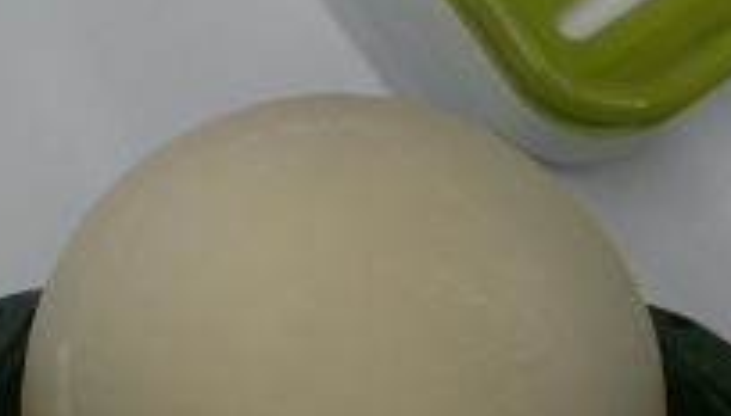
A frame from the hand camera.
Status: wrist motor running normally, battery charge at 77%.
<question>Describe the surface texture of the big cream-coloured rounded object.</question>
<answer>Smooth with faint pale marks</answer>
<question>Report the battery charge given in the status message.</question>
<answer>The battery charge is 77%.</answer>
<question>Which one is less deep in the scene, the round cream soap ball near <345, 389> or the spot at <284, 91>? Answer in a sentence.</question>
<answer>Of the spot at <284, 91> and the round cream soap ball near <345, 389>, the one nearer the lens is the round cream soap ball near <345, 389>.</answer>
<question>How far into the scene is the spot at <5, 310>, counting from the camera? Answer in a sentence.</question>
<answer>Measured from the camera, the spot at <5, 310> is 0.084 m away.</answer>
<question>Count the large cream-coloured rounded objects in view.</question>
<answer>There is one large cream-coloured rounded object.</answer>
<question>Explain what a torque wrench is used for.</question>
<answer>A torque wrench is used to tighten bolts or nuts to a set torque.</answer>
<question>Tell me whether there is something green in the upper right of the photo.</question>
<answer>Yes, there is a green-topped object in the upper right.</answer>
